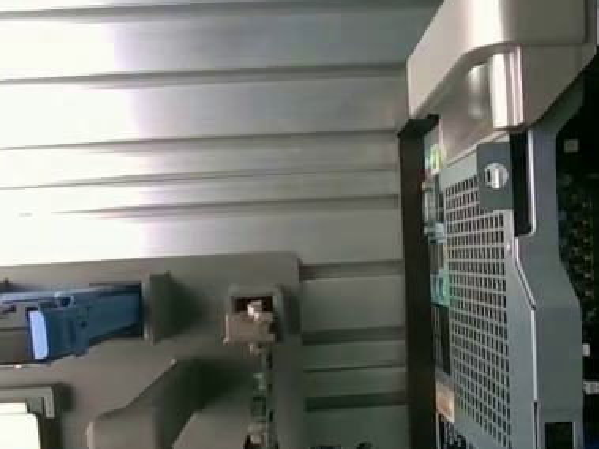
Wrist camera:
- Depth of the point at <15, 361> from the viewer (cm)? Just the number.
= 21.6
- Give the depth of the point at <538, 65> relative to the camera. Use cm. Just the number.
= 21.3
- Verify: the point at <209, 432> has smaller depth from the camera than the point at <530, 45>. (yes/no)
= No.
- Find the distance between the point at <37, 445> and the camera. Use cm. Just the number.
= 34.5
